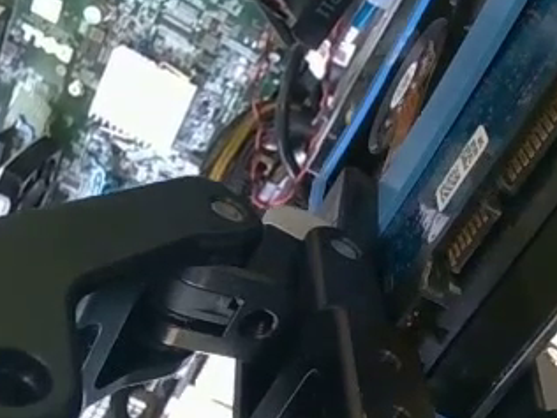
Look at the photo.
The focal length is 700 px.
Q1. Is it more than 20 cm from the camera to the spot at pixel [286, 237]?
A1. no

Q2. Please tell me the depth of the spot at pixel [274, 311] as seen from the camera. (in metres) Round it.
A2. 0.11 m

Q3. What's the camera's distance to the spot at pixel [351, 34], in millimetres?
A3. 298 mm

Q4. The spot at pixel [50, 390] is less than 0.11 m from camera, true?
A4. yes

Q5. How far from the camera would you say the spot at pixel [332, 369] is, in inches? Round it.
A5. 3 in

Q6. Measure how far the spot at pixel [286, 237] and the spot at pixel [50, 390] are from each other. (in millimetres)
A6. 54 mm

